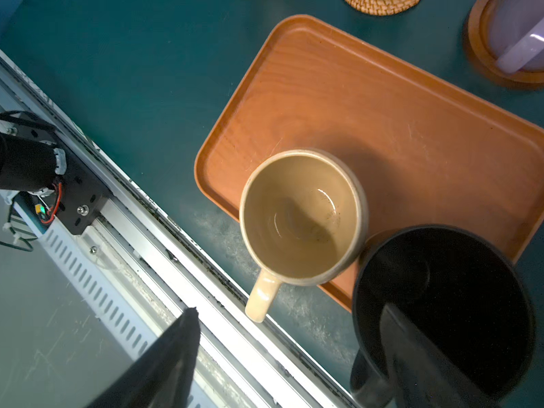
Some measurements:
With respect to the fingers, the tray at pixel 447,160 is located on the right.
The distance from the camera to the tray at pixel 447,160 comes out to 0.221 m.
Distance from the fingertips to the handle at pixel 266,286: 0.072 m.
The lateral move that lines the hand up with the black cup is 0.127 m to the right.
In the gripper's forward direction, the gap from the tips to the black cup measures 0.081 m.
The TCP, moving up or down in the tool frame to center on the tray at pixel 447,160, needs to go 0.010 m up.
